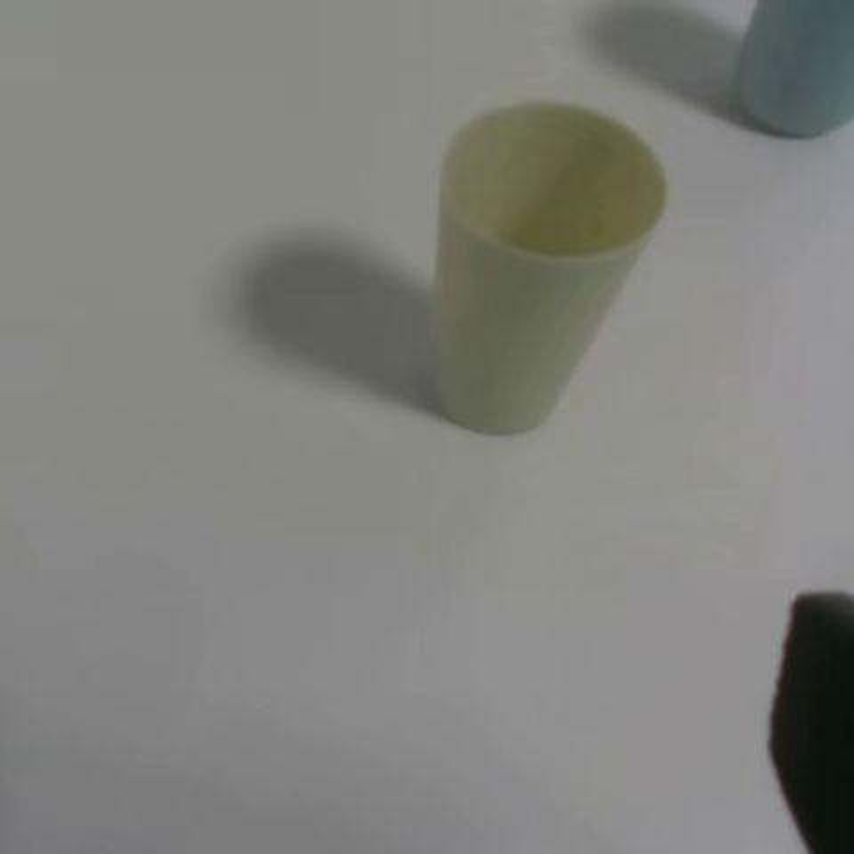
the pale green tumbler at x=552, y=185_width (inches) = 2.1
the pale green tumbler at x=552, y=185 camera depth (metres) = 0.338
